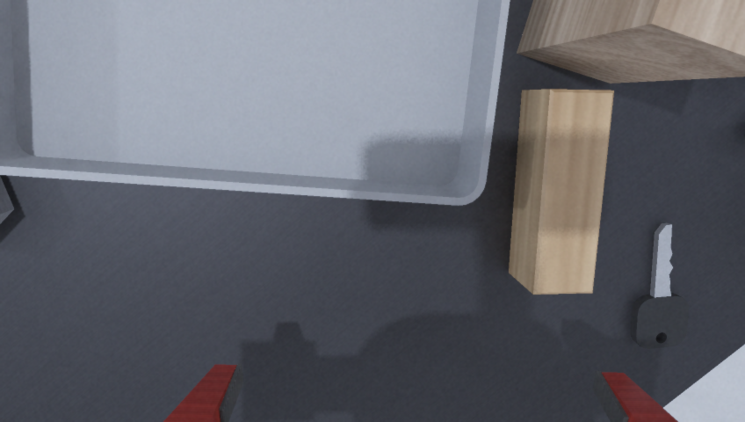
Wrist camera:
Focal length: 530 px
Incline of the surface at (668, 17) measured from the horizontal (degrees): 0
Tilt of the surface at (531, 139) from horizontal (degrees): 90
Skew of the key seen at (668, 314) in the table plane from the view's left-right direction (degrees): 88
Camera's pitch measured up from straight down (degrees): 13
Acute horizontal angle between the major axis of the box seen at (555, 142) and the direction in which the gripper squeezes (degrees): 90
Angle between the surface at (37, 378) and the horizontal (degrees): 0
